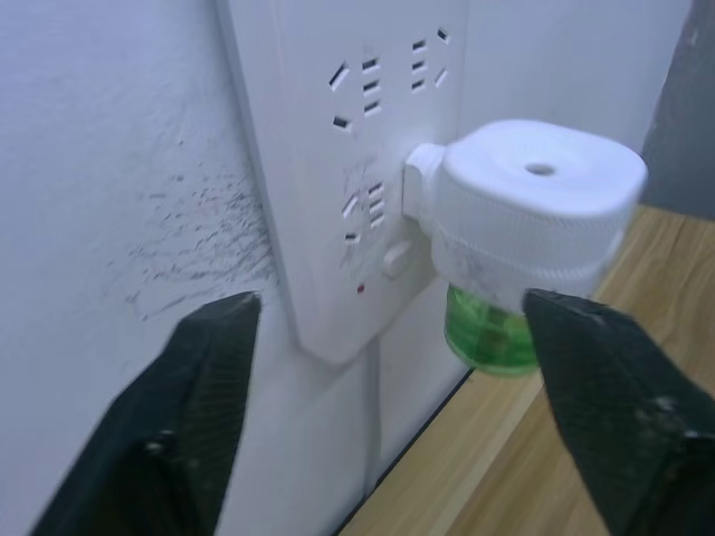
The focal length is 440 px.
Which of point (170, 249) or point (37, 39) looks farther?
point (170, 249)

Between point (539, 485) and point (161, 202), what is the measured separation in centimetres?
32.8

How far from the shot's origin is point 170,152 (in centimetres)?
11.2

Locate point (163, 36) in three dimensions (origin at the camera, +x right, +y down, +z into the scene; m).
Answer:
(-0.044, -0.053, 0.101)

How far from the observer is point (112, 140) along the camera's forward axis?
0.106m

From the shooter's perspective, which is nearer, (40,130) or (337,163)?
(40,130)

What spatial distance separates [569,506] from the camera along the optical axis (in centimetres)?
30.6

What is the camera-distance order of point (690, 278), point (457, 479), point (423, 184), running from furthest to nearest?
1. point (690, 278)
2. point (457, 479)
3. point (423, 184)

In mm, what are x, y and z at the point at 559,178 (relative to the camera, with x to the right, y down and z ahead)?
(56, -24, 121)

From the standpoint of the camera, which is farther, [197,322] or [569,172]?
[569,172]

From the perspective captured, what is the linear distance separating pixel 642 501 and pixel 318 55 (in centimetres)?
12.1

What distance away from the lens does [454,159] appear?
137mm

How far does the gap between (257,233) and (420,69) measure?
0.256ft

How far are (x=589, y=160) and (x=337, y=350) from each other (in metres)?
0.119

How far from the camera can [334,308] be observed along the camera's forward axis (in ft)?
0.578

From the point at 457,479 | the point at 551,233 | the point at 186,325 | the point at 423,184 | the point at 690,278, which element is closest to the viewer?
the point at 186,325

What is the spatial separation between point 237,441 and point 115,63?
84mm

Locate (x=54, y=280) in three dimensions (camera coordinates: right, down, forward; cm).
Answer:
(-8.0, 0.4, 11.5)

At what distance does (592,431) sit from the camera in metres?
0.071

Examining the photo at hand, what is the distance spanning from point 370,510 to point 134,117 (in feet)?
1.031

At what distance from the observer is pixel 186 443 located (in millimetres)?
58

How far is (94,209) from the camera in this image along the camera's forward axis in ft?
0.373

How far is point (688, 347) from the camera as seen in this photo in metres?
0.392
